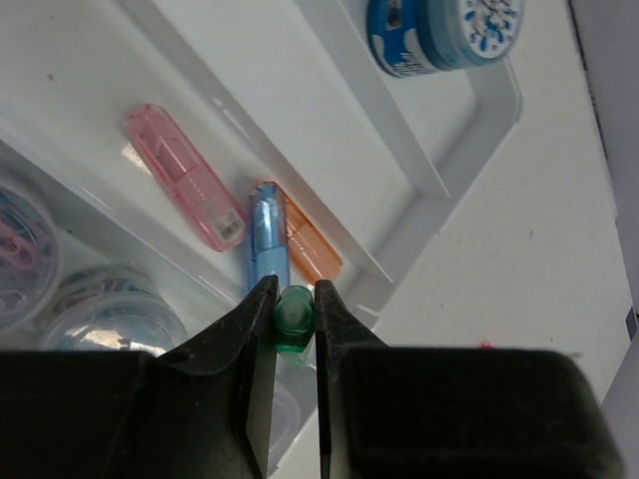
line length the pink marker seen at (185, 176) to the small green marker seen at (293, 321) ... 117 millimetres
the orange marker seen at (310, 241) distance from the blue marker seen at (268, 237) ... 37 millimetres
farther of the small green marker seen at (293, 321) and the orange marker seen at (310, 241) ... the orange marker
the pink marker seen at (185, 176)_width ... 27 millimetres
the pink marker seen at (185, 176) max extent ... 86 millimetres
